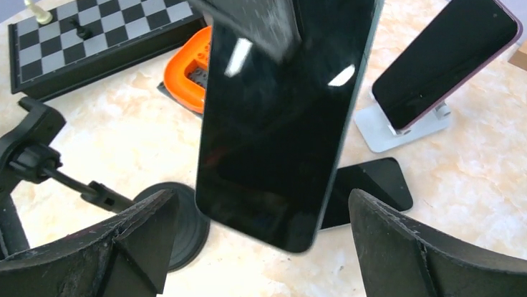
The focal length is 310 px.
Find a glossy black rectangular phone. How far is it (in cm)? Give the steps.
Pixel: (279, 105)
Edge pixels: (208, 82), (348, 119)
Apparent span = √((348 - 208)² + (119 - 82)²) = 145 px
True span ≈ 6.8 cm
Distance = focal length × true span / apparent span = 310 × 6.8 / 145 = 14.5 cm
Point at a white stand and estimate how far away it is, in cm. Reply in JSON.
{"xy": [382, 138], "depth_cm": 39.9}
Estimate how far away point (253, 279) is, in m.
0.357
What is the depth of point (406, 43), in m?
0.464
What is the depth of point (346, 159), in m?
0.401
